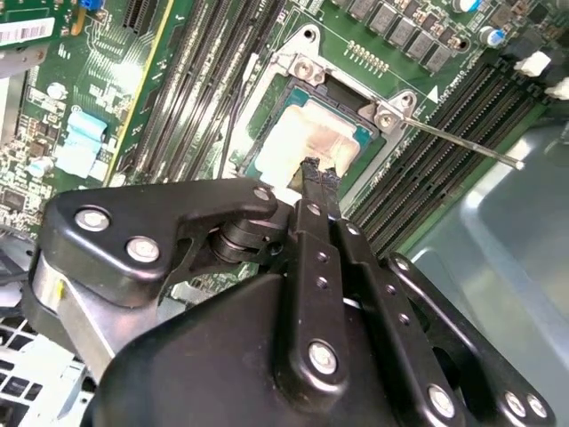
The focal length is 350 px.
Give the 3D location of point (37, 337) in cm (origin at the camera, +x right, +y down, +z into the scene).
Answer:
(-17.0, 8.7, 24.2)

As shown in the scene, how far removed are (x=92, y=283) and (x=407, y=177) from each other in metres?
0.164

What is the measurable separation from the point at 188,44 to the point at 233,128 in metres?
0.043

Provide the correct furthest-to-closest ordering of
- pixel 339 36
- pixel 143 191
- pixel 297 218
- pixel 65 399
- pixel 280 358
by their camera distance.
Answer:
pixel 65 399, pixel 339 36, pixel 297 218, pixel 143 191, pixel 280 358

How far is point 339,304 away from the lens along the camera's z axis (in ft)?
0.256

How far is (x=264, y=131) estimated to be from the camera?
0.580 ft

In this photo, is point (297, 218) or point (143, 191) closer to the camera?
point (143, 191)

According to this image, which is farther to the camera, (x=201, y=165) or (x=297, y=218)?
(x=201, y=165)

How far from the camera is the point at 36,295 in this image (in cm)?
7.4

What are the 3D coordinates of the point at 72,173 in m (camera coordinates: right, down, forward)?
(-0.110, -0.020, 0.183)

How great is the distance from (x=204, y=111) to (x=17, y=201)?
129 millimetres

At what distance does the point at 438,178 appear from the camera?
0.189 meters

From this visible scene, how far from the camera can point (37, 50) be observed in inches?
5.28

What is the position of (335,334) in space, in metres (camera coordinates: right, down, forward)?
(0.010, 0.024, 0.068)

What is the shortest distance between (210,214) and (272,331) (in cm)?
3.6

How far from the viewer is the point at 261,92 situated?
6.61 inches

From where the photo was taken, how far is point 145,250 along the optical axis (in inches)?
2.73

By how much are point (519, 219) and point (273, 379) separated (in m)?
0.156

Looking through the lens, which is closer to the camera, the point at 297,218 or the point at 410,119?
the point at 297,218

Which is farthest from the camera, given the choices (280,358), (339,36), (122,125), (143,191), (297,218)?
(122,125)

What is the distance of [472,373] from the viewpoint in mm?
90

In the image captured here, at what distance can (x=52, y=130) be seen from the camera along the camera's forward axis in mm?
180
